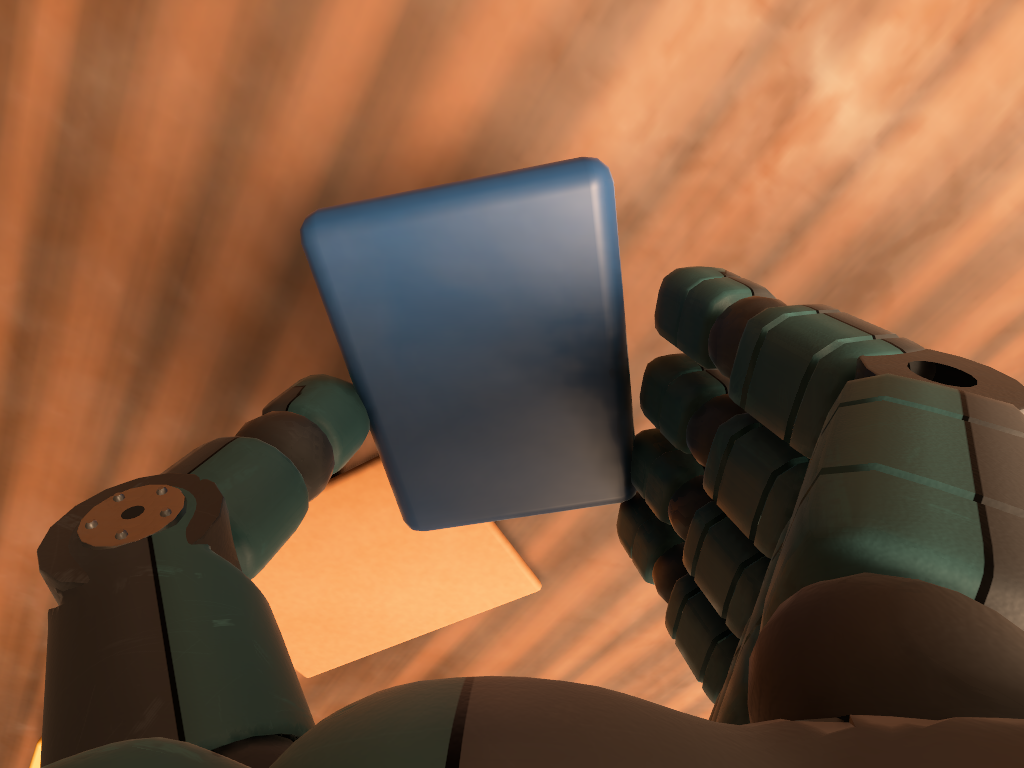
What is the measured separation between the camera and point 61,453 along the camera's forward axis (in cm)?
28.9

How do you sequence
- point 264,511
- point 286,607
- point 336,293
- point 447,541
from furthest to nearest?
point 286,607, point 447,541, point 336,293, point 264,511

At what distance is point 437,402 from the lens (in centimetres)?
16.4

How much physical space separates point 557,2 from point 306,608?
363 mm

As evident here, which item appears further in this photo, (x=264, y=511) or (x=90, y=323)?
(x=90, y=323)

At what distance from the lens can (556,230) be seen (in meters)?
0.139

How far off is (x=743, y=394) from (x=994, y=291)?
222 millimetres

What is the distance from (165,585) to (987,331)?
0.345 m

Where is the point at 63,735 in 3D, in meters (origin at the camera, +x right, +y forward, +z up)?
(-0.063, 0.071, -0.049)

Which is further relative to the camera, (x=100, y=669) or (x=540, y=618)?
(x=540, y=618)

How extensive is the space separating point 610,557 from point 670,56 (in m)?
0.273

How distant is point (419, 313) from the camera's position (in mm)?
150

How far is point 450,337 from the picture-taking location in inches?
6.03

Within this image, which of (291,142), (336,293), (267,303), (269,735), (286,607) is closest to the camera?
(269,735)

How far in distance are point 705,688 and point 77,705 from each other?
14.4 cm

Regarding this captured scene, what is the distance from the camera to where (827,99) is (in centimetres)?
20.5

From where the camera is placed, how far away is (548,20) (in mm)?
192

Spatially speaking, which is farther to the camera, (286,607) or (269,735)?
(286,607)

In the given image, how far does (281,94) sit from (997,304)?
33.9 cm

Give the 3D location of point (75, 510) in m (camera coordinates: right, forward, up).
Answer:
(-0.091, 0.106, -0.026)

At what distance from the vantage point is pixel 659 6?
190 mm

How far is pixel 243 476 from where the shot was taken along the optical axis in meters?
0.121

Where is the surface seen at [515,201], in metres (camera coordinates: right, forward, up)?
(0.001, 0.135, 0.048)
